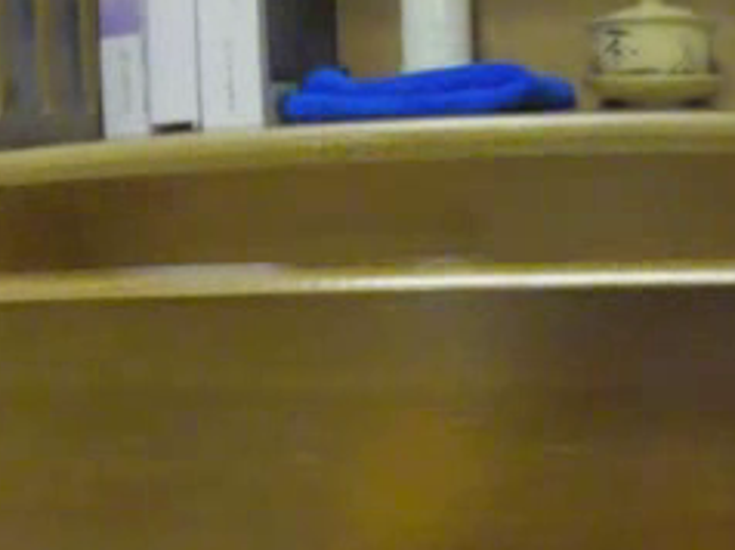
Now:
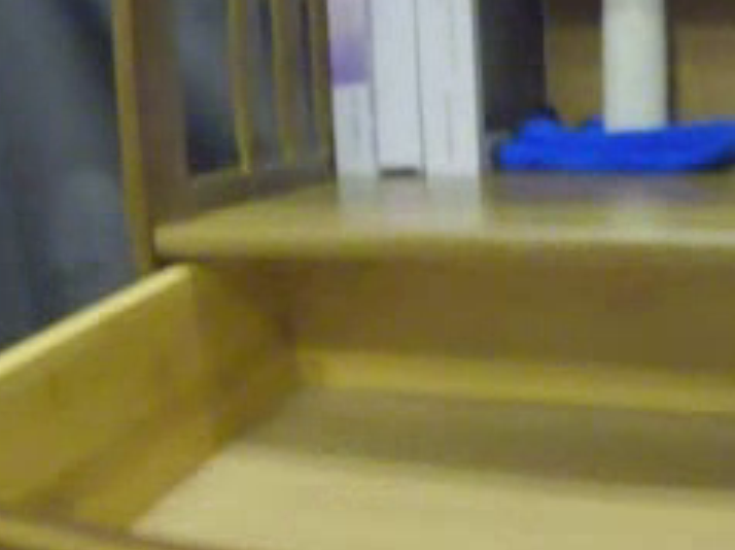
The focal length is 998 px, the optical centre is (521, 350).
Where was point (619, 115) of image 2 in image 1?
[417, 62]
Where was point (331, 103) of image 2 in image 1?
[99, 58]
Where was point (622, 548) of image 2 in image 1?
hidden
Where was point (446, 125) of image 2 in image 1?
[225, 73]
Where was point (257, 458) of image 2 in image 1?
hidden
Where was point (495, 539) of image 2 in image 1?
hidden
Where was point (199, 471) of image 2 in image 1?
out of view
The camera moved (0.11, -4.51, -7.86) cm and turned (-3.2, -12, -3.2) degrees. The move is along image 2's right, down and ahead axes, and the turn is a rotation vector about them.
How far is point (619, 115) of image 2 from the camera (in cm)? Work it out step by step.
In image 1: (417, 62)
Lens distortion: too large to triangulate
Depth by eye ≈ 65.1 cm
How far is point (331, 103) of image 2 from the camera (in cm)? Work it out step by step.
In image 1: (99, 58)
Lens distortion: too large to triangulate
Depth by eye ≈ 59.8 cm
